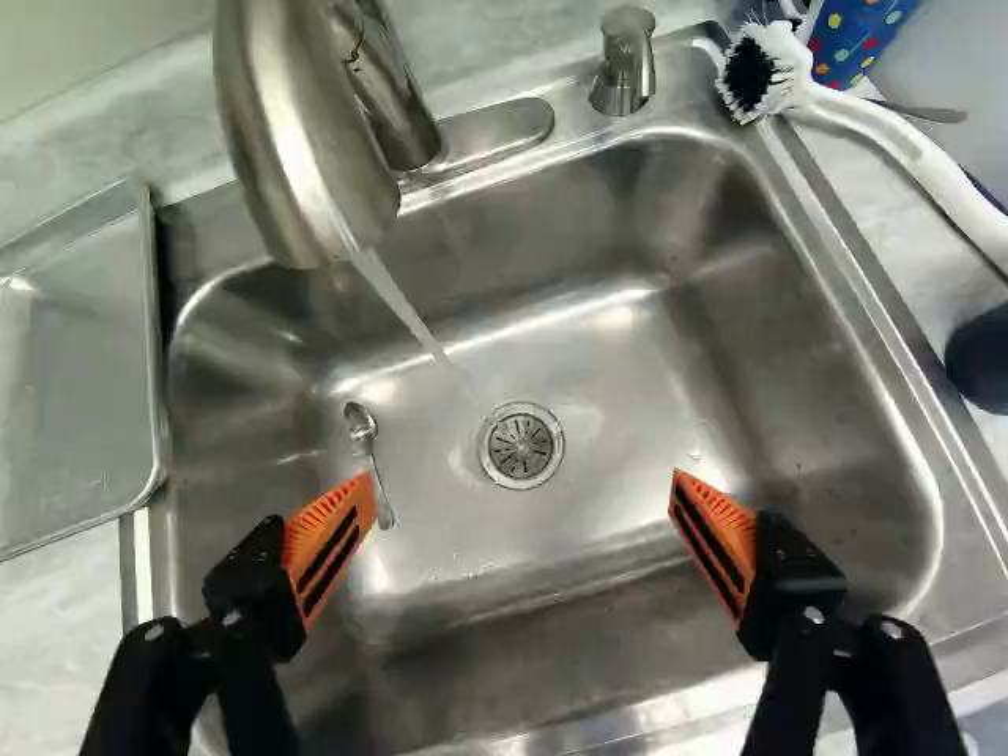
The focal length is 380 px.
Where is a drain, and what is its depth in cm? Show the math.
Pixel: (520, 446)
Endpoints: (522, 402), (522, 489)
Size in the image = 489 − 402 = 87 px
Actual size ≈ 11.4 cm
Distance from the camera = focal length × actual size ÷ size in the image = 380 × 11.4 ÷ 87 = 49.8 cm
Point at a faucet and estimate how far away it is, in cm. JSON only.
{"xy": [292, 150], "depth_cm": 11.2}
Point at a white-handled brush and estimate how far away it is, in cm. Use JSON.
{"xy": [898, 142], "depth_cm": 27.7}
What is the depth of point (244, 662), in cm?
9.3
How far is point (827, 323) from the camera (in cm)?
28.1
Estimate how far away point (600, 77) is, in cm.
33.0
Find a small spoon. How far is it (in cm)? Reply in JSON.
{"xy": [374, 460], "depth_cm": 50.4}
